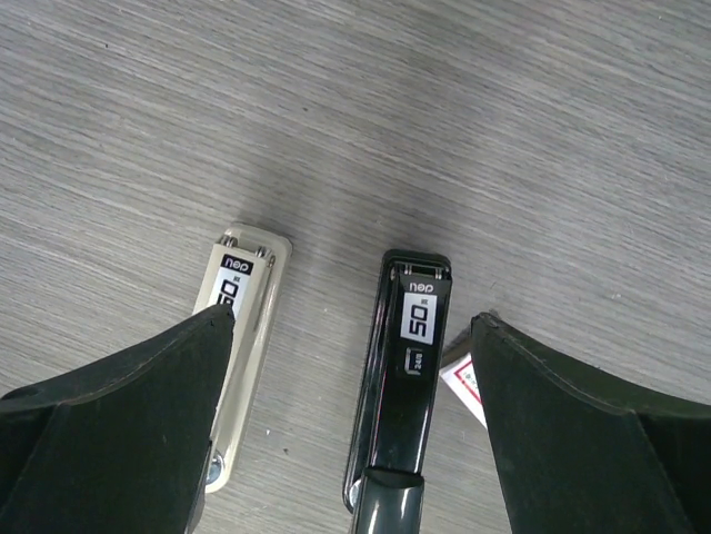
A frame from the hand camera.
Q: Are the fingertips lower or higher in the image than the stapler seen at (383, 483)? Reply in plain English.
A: In the image, the fingertips appear higher than the stapler seen at (383, 483).
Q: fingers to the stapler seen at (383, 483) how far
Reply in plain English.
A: The stapler seen at (383, 483) is 74 millimeters away.
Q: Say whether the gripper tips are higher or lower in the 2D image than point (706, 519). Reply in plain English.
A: In the 2D image, the gripper tips appear higher than point (706, 519).
